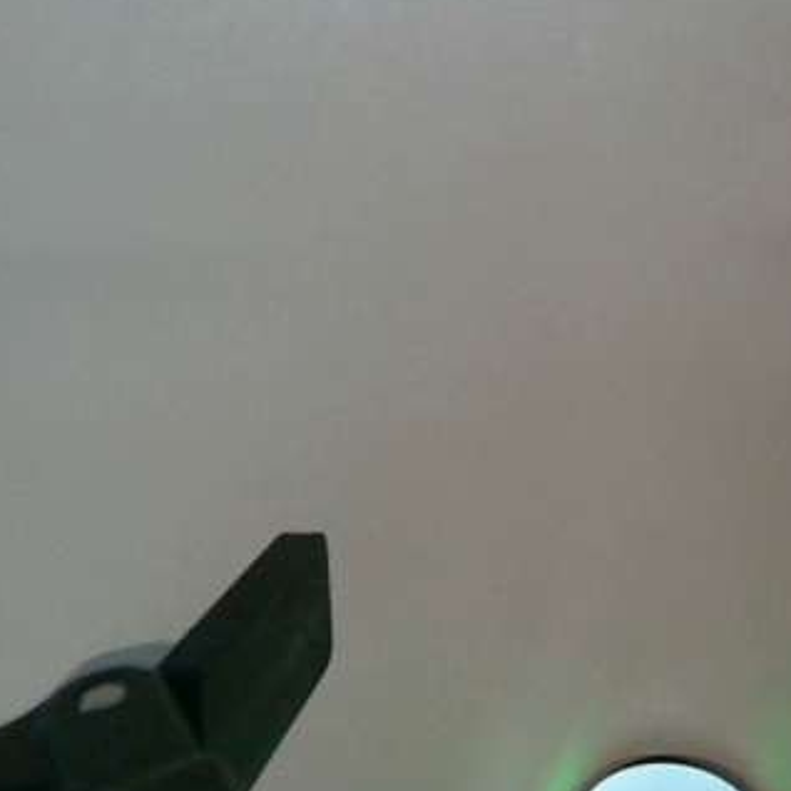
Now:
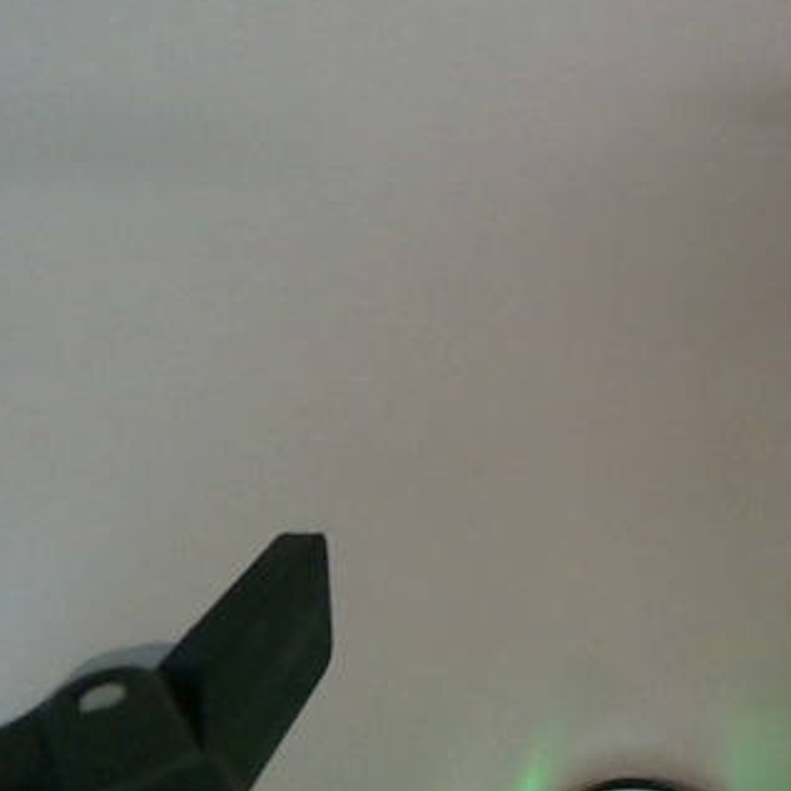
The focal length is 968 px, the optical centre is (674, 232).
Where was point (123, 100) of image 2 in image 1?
[253, 117]
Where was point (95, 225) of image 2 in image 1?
[222, 221]
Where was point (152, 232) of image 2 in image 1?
[267, 226]
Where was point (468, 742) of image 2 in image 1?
[511, 719]
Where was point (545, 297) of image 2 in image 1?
[584, 277]
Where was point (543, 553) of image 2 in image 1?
[580, 519]
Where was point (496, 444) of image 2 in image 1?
[541, 413]
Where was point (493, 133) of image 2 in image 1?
[543, 136]
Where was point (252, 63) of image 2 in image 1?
[356, 84]
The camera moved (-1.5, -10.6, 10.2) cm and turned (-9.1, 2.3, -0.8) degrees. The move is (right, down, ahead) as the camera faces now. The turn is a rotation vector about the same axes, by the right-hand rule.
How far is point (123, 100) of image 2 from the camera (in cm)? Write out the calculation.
In image 1: (253, 117)
Lens distortion: small
Corrected for the turn = (253, 117) rotated by (9.1, -2.3, 0.8) degrees = (194, -54)
Disparity in y = -54 - 100 = -154 px
Pixels from centre = -54 - 232 = -286 px
Depth = (focal length · move down - pixels from centre · move ahead) / disparity = (968 · (-10.6) - (-286) · 10.2) / (-154) = (-10260.8 - (-2917.2)) / (-154) = -7343.6 / (-154) = 47.7 cm
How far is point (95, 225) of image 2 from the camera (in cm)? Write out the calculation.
In image 1: (222, 221)
Lens distortion: small
Corrected for the turn = (222, 221) rotated by (9.1, -2.3, 0.8) degrees = (168, 57)
Disparity in y = 57 - 225 = -168 px
Pixels from centre = 57 - 232 = -175 px
Depth = (focal length · move down - pixels from centre · move ahead) / disparity = (968 · (-10.6) - (-175) · 10.2) / (-168) = (-10260.8 - (-1785)) / (-168) = -8475.8 / (-168) = 50.5 cm
